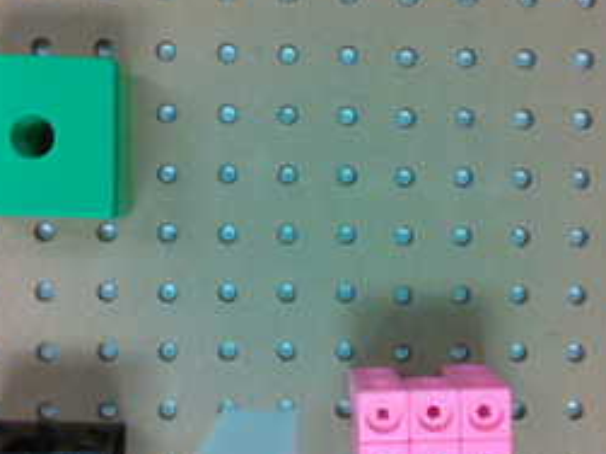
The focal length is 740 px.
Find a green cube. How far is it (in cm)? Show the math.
Location: (39, 141)
Edges: (41, 56), (41, 216)
Size in the image = 216 - 56 = 160 px
Physical size ~ 5.9 cm
Depth = focal length * physical size / size in the image = 740 * 5.9 / 160 = 27.3 cm
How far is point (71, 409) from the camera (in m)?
0.317
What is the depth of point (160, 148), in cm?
31.2
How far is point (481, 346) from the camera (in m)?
0.323
